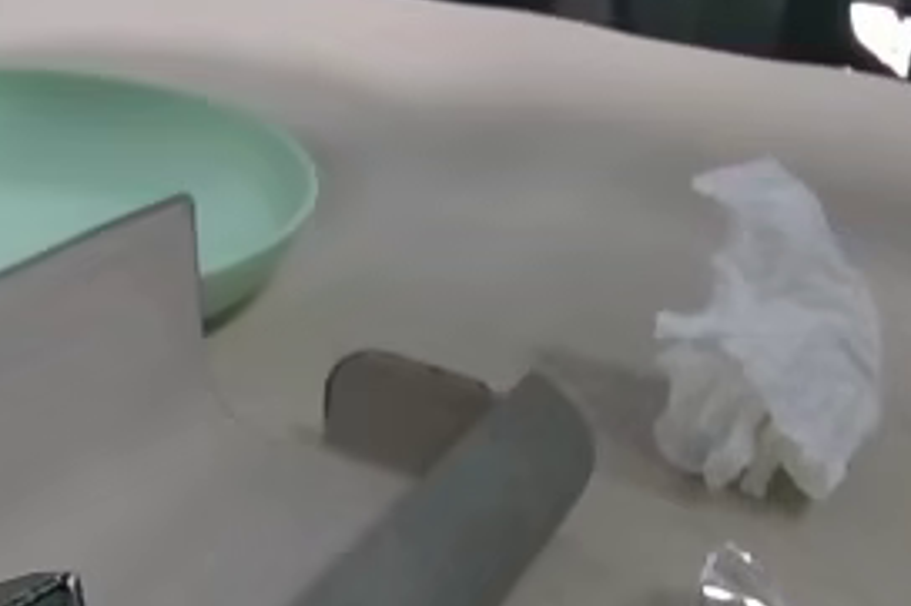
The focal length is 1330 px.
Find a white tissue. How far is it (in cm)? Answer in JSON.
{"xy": [775, 366], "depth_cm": 26.3}
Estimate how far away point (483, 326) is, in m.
0.335
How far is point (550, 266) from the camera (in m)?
0.373
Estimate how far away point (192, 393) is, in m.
0.267
